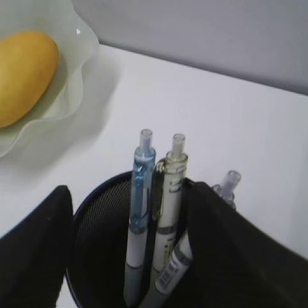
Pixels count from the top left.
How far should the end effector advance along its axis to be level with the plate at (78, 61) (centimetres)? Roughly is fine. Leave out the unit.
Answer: 21
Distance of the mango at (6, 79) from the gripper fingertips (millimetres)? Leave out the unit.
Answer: 209
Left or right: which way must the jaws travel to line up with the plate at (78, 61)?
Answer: left
